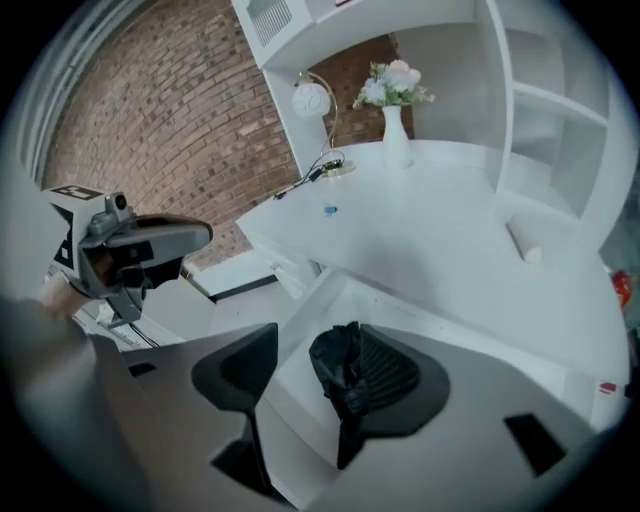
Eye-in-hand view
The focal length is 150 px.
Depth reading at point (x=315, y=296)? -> around 10.4 inches
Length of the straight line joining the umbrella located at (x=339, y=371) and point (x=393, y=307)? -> around 6.5 inches
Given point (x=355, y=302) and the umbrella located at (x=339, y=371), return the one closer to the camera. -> the umbrella located at (x=339, y=371)
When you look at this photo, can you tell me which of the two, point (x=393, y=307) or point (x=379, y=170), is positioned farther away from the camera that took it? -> point (x=379, y=170)
